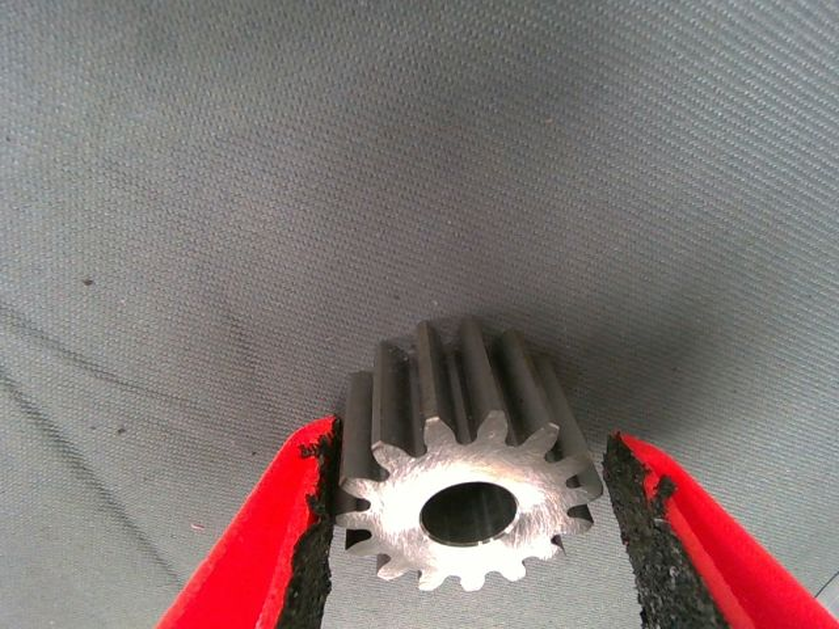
Give me the width of the steel planetary gear located at [467, 478], please. Measure in cm.
=> About 3.9 cm.
